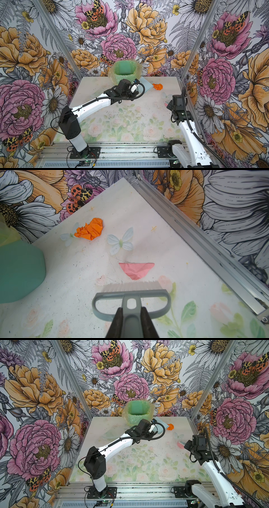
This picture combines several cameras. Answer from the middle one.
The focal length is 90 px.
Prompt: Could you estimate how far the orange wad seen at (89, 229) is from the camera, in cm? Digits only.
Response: 37.6

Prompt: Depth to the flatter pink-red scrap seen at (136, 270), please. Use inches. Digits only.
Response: 11.4

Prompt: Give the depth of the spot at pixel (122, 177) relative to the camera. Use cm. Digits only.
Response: 44.9

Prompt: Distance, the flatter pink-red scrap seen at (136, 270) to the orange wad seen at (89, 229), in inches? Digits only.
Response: 9.7

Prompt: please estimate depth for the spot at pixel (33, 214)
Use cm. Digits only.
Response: 40.0

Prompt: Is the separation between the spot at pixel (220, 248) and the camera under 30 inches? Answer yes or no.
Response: yes

